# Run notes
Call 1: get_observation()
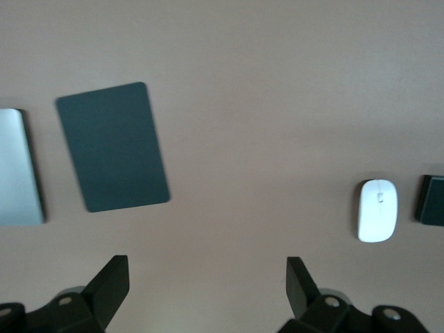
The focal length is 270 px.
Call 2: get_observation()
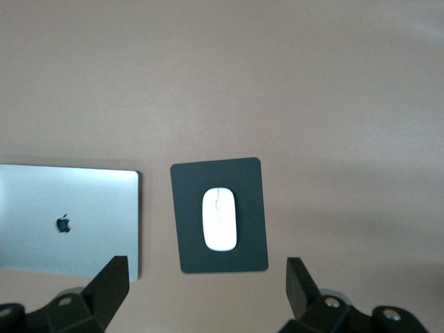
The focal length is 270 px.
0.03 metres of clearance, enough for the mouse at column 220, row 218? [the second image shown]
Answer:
No.
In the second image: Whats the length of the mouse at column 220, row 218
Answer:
0.113 metres.
